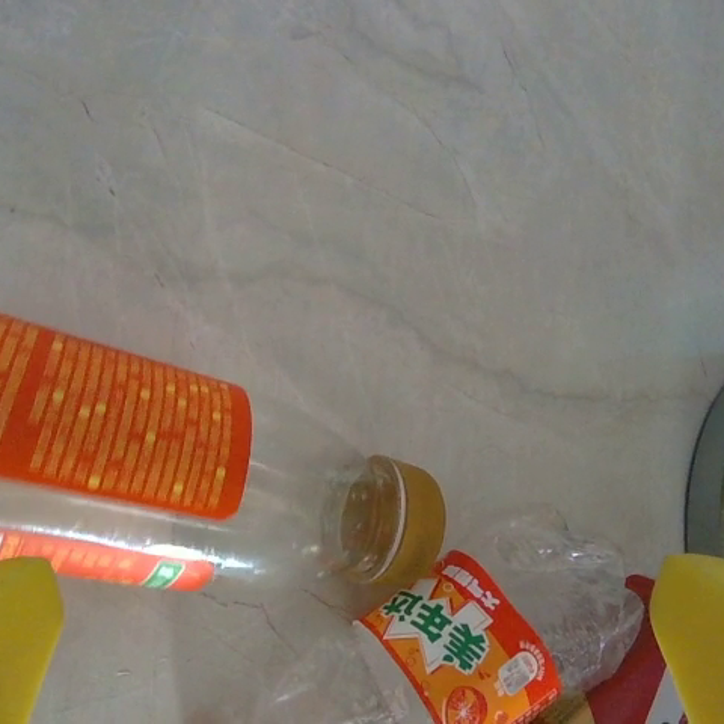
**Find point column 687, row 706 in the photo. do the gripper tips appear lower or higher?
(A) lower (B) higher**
(B) higher

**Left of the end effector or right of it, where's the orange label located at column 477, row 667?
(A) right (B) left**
(A) right

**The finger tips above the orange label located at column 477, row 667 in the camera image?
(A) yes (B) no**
(A) yes

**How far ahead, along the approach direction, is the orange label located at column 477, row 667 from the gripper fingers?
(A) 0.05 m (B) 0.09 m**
(A) 0.05 m

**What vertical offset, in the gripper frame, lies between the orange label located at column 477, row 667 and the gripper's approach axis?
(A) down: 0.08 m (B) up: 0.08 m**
(A) down: 0.08 m

